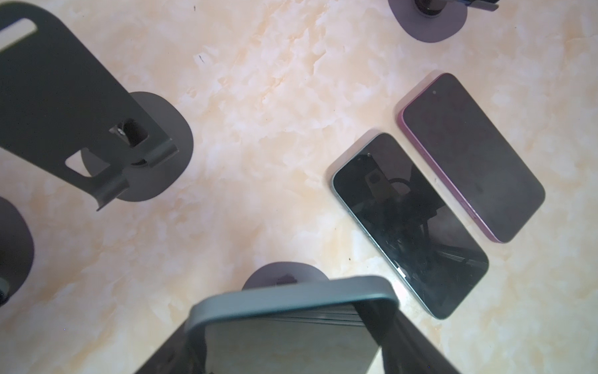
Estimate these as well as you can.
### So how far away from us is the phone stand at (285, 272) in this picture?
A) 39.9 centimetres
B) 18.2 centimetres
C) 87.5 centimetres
B

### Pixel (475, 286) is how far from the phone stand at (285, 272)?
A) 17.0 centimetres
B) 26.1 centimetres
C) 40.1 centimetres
A

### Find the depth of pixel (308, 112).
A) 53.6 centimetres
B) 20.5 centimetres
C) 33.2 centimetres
B

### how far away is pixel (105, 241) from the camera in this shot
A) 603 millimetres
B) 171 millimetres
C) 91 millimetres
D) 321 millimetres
B

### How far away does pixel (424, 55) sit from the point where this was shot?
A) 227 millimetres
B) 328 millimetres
A

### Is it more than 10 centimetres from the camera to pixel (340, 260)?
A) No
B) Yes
B

